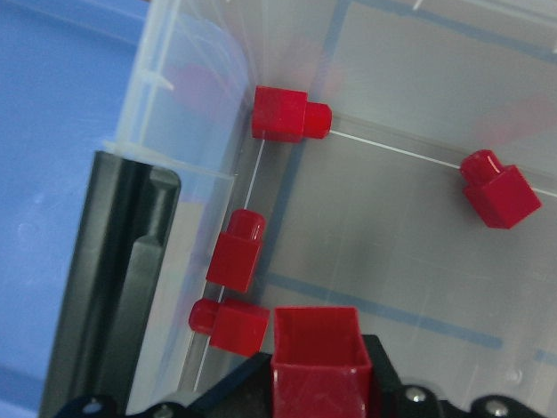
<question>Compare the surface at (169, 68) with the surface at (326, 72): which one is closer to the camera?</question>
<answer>surface at (169, 68)</answer>
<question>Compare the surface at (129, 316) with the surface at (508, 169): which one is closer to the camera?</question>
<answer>surface at (129, 316)</answer>
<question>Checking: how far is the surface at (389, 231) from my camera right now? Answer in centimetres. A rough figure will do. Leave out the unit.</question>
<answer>33</answer>
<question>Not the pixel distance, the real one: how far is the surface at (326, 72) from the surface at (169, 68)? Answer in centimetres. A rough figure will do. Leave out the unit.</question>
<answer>12</answer>
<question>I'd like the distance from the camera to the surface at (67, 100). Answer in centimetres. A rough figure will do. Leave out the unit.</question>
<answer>33</answer>
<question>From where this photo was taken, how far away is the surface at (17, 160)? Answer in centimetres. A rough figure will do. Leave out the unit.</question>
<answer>33</answer>
